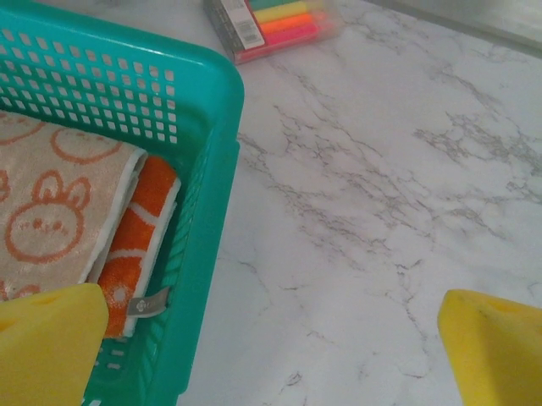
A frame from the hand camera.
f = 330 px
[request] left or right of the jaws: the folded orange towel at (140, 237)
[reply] left
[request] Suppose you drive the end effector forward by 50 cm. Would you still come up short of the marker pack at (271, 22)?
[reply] no
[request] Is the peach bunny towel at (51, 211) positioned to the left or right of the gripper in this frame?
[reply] left
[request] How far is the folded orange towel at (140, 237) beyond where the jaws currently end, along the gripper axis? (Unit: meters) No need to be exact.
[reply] roughly 0.13 m
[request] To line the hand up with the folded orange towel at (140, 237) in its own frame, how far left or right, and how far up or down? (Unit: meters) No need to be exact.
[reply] 0.10 m left, 0.07 m down
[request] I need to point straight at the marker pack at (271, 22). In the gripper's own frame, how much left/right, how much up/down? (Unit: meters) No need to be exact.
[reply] 0.01 m left, 0.07 m up
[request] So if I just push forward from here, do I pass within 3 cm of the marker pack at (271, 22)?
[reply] no
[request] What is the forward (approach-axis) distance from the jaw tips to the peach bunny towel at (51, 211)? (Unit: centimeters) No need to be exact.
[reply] roughly 12 cm
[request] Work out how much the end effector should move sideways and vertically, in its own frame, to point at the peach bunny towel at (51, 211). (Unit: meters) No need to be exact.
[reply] 0.15 m left, 0.04 m down
